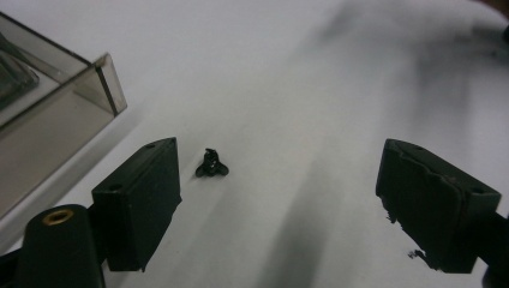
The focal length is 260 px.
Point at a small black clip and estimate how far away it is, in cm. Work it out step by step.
Location: (213, 168)
Edge pixels: (211, 149), (212, 175)
Span in the image = √((212 - 211)² + (175 - 149)²) = 26 px
Actual span ≈ 1.3 cm
Depth = focal length · actual span / span in the image = 260 · 1.3 / 26 = 13.0 cm
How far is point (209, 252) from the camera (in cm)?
11.6
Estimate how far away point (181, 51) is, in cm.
18.8
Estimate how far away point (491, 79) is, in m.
0.212
